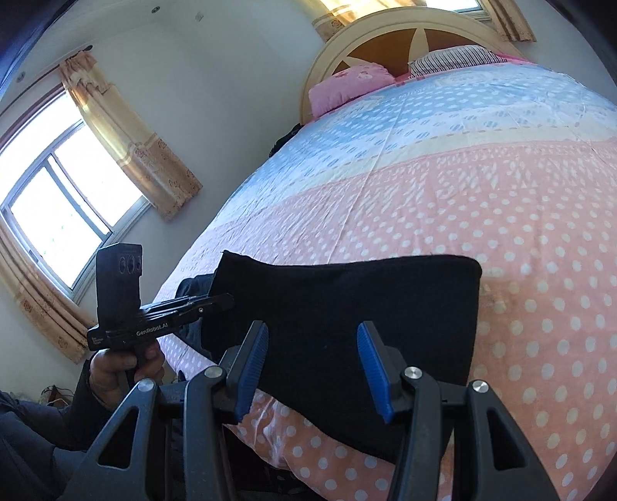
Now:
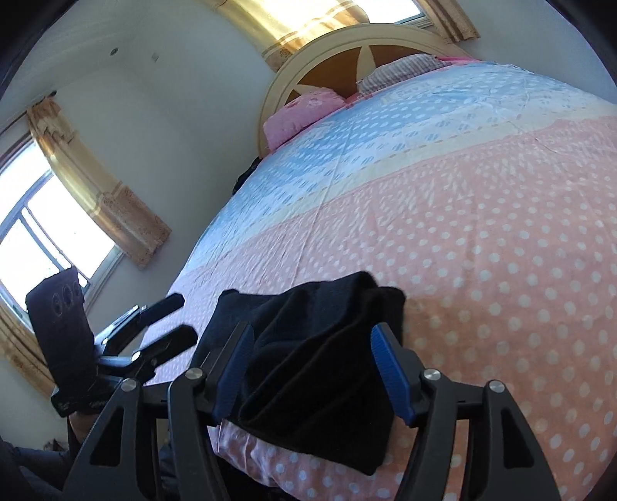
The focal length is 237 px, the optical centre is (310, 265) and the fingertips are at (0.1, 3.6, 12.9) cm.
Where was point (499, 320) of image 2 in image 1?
[562, 316]
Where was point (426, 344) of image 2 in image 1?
[489, 330]
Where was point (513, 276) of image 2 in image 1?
[577, 275]
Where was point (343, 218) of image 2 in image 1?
[397, 186]
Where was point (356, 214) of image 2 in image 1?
[412, 184]
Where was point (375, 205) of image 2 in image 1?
[433, 178]
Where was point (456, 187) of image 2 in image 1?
[520, 176]
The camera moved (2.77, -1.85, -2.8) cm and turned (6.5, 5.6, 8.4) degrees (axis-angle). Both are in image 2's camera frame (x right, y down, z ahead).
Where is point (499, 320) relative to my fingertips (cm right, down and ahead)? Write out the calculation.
Same point in image 1: (562, 316)
Lens distortion: too large to triangulate
Depth by eye ≈ 12.5 cm
Right of the camera ≈ 13.4 cm
Down from the camera ≈ 3.9 cm
Offset = (right, down, depth) − fingertips = (13.4, 3.9, 12.5) − (0.1, 3.6, 12.9) = (13.3, 0.3, -0.4) cm
Is that point where the fingertips would close? no
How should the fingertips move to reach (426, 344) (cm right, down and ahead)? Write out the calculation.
Same point in image 1: (489, 330)
Lens distortion: too large to triangulate
Depth by eye ≈ 15.5 cm
Right of the camera ≈ 8.7 cm
Down from the camera ≈ 5.9 cm
Offset = (right, down, depth) − fingertips = (8.7, 5.9, 15.5) − (0.1, 3.6, 12.9) = (8.6, 2.3, 2.6) cm
Is that point where the fingertips would close? no
